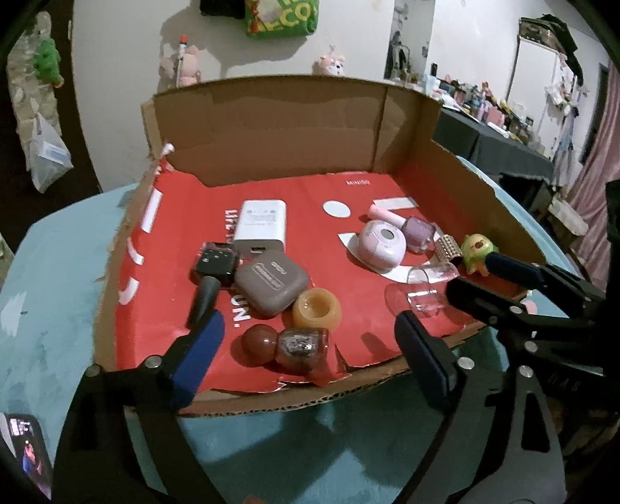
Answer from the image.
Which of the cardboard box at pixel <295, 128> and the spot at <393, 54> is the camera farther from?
The spot at <393, 54>

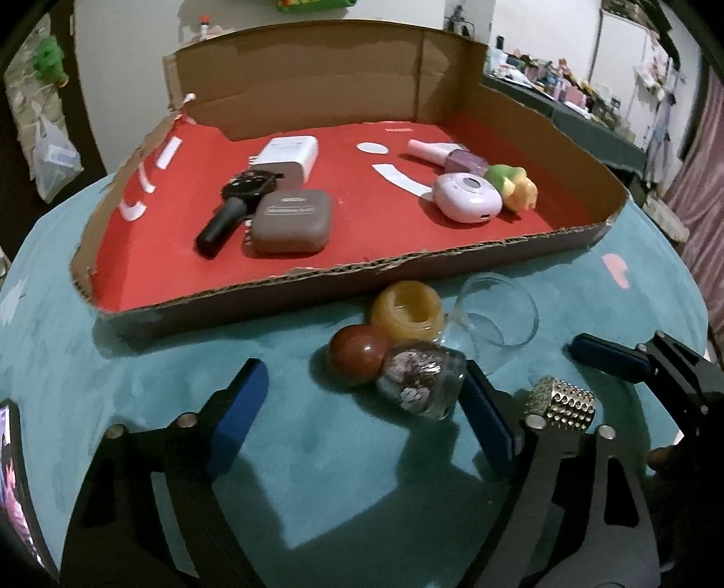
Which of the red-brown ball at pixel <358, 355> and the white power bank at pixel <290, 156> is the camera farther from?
The white power bank

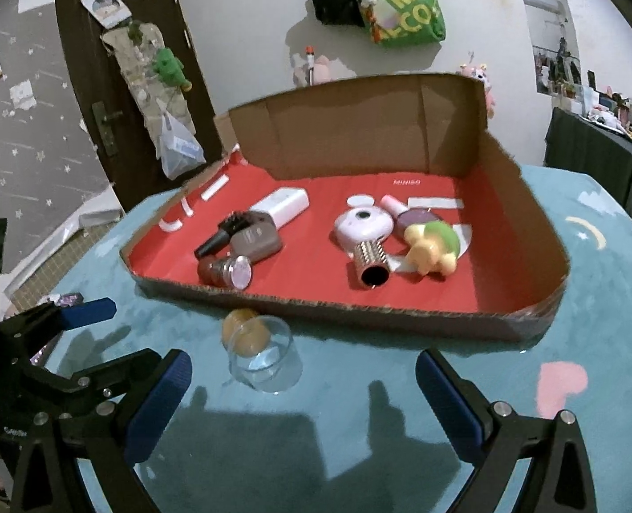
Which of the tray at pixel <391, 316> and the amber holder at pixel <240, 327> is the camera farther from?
The amber holder

